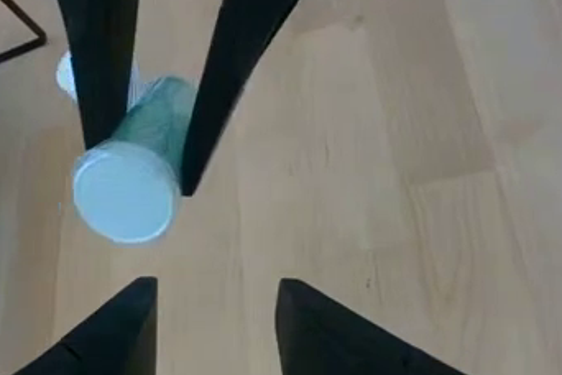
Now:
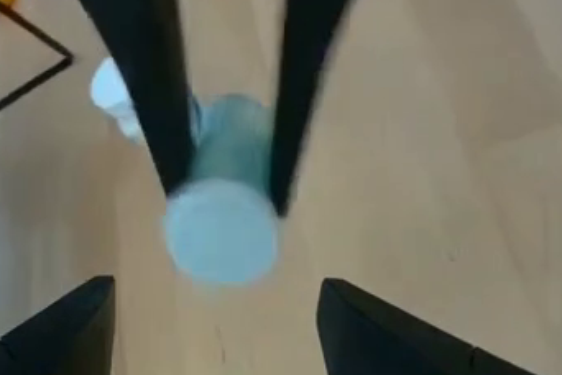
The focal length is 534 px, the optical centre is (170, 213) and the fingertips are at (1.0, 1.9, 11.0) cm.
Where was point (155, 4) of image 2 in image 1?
out of view
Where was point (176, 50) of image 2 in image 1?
[130, 24]
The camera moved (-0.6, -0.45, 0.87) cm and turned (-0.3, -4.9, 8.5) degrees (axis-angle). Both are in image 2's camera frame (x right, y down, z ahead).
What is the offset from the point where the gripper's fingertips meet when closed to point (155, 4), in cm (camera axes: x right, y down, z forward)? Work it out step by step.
In image 1: out of view, so can't triangulate
Depth by eye ~ 13.0 cm
Right of the camera = (x - centre x) * depth / focal length = (155 - 170) * 13.0 / 534 = -0.4 cm
Down from the camera = (y - centre y) * depth / focal length = (4 - 213) * 13.0 / 534 = -5.1 cm
Offset = (right, down, depth) - fingertips = (-0.4, -5.1, 13.0) - (1.0, 1.9, 11.0) = (-1.4, -7.0, 2.0) cm
Would closing now pinch that exact spot? no
